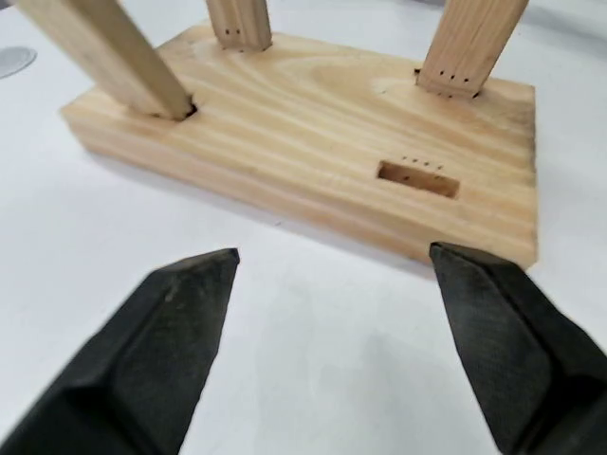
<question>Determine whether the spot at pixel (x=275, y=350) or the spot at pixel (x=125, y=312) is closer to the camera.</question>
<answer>spot at pixel (x=125, y=312)</answer>
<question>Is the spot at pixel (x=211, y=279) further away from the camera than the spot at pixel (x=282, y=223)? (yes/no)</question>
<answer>No.</answer>
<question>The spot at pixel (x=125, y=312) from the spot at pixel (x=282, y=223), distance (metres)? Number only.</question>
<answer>0.105</answer>
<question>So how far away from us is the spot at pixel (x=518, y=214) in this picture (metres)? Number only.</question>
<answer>0.133</answer>
